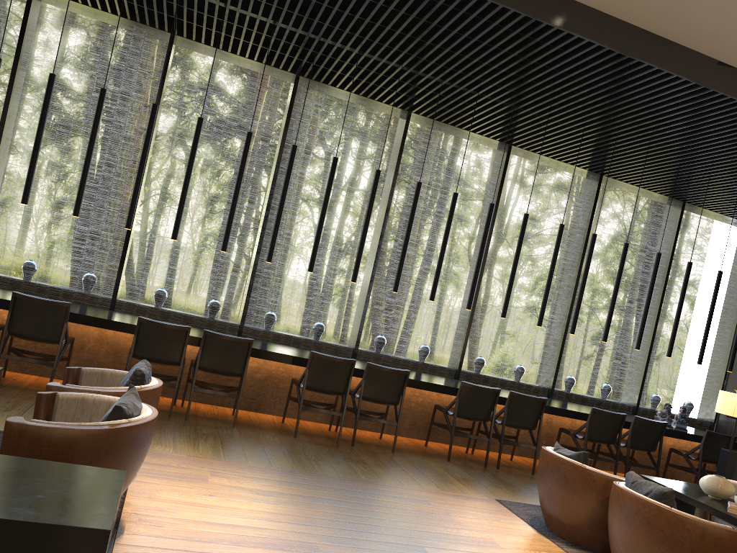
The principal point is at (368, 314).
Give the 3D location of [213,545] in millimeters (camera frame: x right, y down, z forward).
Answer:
(-781, 1164, 3209)

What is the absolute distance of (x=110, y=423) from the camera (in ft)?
9.29

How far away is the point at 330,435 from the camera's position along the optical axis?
6.46 m

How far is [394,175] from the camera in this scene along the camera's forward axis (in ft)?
27.0

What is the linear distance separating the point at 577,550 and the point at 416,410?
2996mm

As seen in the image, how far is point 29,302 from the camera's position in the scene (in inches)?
211

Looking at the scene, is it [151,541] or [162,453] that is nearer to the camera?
[151,541]

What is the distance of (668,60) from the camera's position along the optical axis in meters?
5.53

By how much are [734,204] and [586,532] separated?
21.9 ft

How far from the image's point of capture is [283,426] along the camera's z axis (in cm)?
637

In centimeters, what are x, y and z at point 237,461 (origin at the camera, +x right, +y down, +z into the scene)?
(-99, 110, 479)

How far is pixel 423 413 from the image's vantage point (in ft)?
23.9

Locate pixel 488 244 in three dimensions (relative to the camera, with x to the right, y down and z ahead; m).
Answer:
(1.63, -0.95, 8.69)

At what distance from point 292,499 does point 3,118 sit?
5562mm

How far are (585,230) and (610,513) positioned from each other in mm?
5887

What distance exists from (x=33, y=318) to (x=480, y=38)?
4.70 meters

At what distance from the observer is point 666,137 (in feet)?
23.3

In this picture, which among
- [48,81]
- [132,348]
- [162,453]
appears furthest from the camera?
[48,81]

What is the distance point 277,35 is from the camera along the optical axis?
22.8 ft

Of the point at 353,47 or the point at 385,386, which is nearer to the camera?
the point at 385,386

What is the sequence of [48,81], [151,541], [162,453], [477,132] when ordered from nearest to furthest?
[151,541]
[162,453]
[48,81]
[477,132]

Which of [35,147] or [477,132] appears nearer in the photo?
[35,147]

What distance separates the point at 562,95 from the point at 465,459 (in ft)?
13.1
